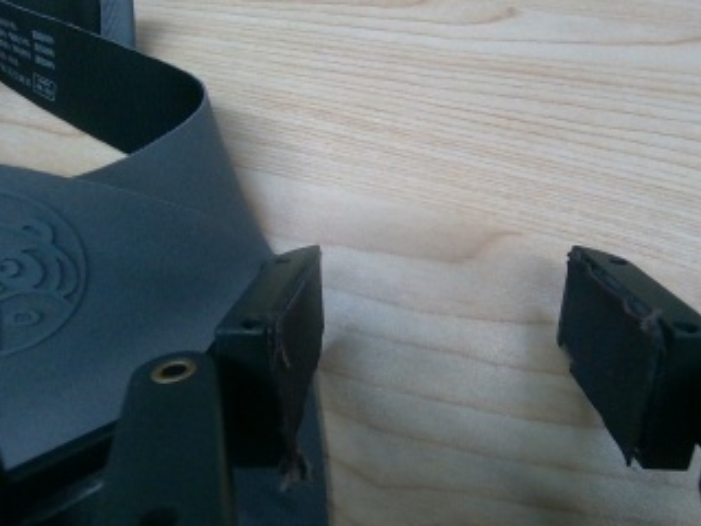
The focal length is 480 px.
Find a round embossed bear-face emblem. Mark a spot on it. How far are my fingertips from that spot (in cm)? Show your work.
Where the fingertips would meet: pixel (433, 299), depth ~ 11.2 cm
Round embossed bear-face emblem: pixel (7, 250), depth ~ 7.2 cm
Forward = object depth - fingertip depth = 7.2 - 11.2 = -4.0 cm
Right of the fingertips ~ -6.8 cm
Down from the fingertips ~ -1.0 cm
Straight-line distance = sqrt(forward**2 + right**2 + down**2) = sqrt((-4.0)**2 + (-6.8)**2 + (-1.0)**2) = 8.0 cm
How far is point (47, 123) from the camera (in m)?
0.157
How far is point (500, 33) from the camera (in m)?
0.169
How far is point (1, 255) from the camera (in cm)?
7.2
